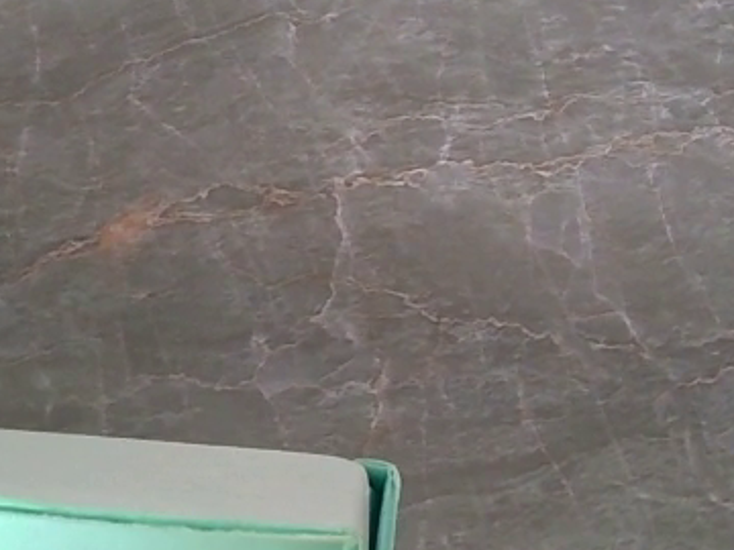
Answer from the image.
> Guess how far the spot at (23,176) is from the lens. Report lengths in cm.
~23.5 centimetres
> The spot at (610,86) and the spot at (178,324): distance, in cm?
~14.9 centimetres
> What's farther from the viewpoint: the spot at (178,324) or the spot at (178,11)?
the spot at (178,11)
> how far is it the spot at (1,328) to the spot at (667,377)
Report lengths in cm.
~18.2 centimetres
